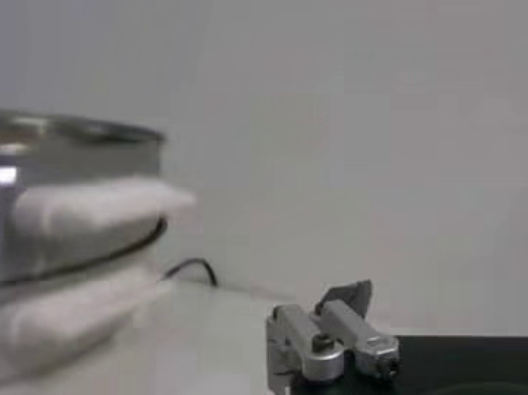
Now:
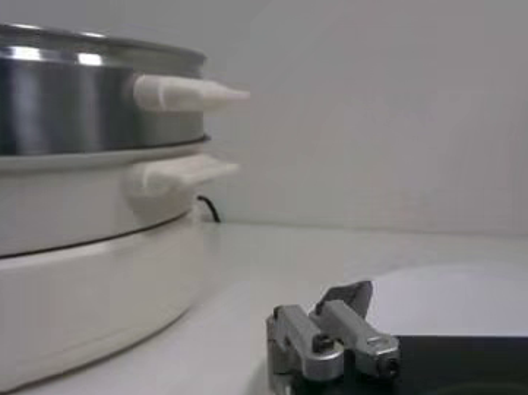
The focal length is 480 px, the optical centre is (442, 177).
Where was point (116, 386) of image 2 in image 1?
out of view
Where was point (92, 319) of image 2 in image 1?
out of view
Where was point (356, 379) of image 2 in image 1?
on the gripper
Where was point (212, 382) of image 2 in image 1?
out of view
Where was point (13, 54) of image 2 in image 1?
out of view
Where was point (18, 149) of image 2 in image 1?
out of view
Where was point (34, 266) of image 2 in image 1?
out of view
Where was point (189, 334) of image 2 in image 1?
out of view
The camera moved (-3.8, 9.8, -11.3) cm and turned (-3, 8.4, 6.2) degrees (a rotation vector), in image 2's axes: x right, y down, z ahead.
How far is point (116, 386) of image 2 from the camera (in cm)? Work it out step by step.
Match in image 1: out of view, so can't triangulate
Depth by eye ≈ 31.4 cm
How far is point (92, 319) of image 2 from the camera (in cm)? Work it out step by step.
Match in image 1: out of view, so can't triangulate
Depth by eye ≈ 32.0 cm
